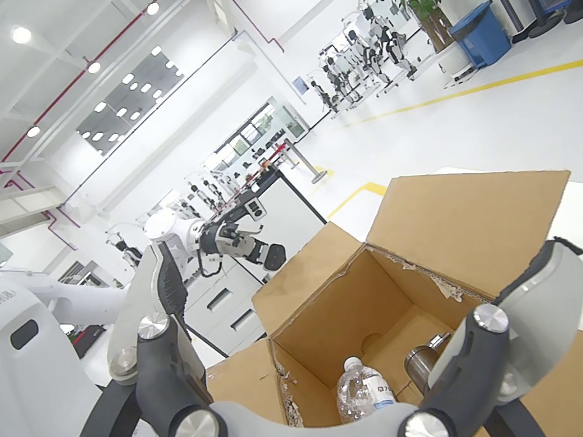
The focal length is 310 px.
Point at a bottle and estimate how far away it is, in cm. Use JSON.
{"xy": [363, 392], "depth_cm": 43.3}
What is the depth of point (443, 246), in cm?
35.4
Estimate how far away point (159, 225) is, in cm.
60.8
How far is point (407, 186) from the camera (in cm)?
47.6
